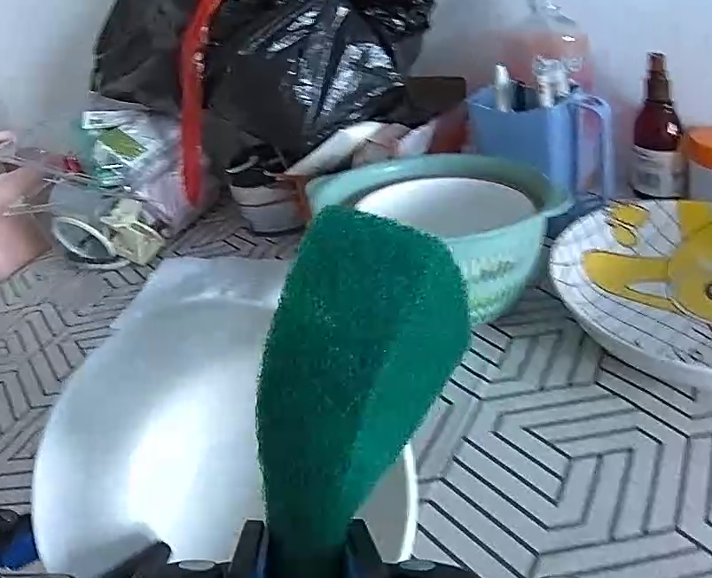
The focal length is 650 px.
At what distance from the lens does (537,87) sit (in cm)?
42.5

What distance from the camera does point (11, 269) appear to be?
65.0cm

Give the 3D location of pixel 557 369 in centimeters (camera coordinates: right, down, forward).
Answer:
(11.3, 4.2, 35.7)

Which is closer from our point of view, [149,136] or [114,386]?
[114,386]

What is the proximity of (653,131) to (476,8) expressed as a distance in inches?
7.38

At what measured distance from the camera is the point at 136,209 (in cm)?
55.6

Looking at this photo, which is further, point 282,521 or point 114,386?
point 114,386

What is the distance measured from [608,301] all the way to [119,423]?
29.3 centimetres

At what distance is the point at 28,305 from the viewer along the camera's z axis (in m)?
0.55

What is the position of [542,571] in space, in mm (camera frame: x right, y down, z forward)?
(78, 113, 246)

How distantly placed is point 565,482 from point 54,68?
2.787 feet

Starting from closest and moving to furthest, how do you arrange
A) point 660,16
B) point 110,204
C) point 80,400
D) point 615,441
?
point 80,400, point 615,441, point 660,16, point 110,204

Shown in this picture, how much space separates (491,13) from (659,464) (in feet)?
1.38

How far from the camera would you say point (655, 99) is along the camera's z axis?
0.49m

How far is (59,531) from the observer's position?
0.22 m

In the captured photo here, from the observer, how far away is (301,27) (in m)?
0.48

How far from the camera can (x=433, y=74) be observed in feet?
1.98

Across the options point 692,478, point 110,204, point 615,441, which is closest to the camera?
point 692,478

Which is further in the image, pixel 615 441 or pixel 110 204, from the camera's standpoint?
pixel 110 204

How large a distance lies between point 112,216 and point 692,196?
494 mm

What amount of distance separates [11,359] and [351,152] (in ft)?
1.02

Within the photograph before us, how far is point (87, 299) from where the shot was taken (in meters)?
0.53

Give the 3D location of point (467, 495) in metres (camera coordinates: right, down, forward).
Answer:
(0.052, 0.093, 0.289)
